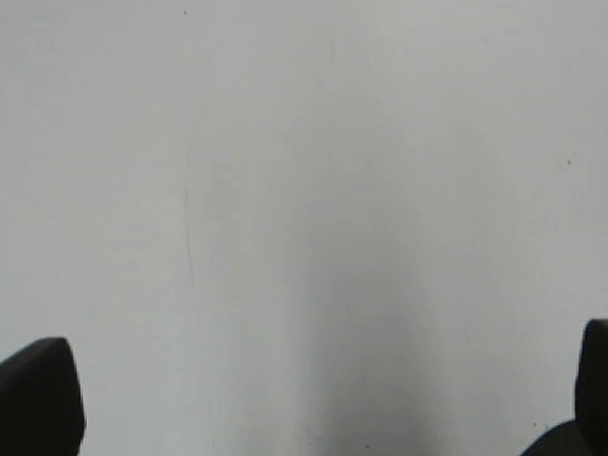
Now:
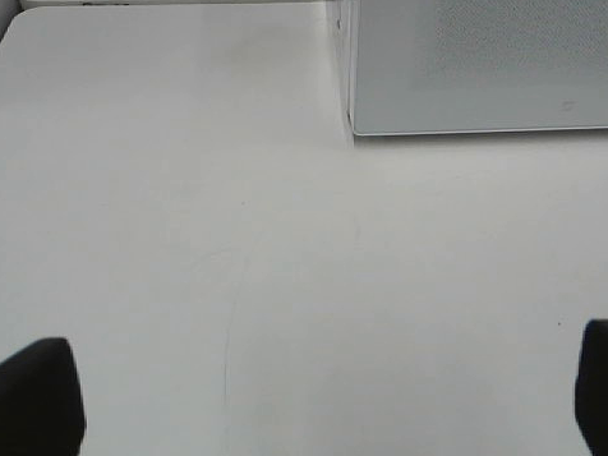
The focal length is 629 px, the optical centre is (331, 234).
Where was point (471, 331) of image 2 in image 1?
[463, 182]
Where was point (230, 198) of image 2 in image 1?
[162, 14]
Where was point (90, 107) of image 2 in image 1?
out of view
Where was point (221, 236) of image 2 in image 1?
[157, 70]
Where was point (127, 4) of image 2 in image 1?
out of view
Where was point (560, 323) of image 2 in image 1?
[564, 167]
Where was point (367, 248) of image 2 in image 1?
[339, 79]
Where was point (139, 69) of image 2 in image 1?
out of view
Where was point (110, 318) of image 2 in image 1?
[34, 187]
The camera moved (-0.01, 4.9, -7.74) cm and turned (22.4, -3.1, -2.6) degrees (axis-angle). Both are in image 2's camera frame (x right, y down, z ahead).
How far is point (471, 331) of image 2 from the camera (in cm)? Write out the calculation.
In image 1: (463, 182)
Lens distortion: small
With the camera's turn undone = (463, 182) rotated by (-22.4, 3.1, 2.6) degrees = (503, 443)
Parallax in y = 443 - 331 = 112 px
Pixels from centre = 443 - 234 = 209 px
Depth = (focal length * move down - pixels from centre * move ahead) / parallax = (629 * 4.9 - 209 * (-7.74)) / 112 = (3082.1 - (-1617.66)) / 112 = 4699.76 / 112 = 42.0 cm
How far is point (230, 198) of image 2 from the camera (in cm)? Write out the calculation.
In image 1: (162, 14)
Lens distortion: small
With the camera's turn undone = (162, 14) rotated by (-22.4, 3.1, 2.6) degrees = (211, 263)
Parallax in y = 263 - 198 = 65 px
Pixels from centre = 263 - 234 = 29 px
Depth = (focal length * move down - pixels from centre * move ahead) / parallax = (629 * 4.9 - 29 * (-7.74)) / 65 = (3082.1 - (-224.46)) / 65 = 3306.56 / 65 = 50.9 cm
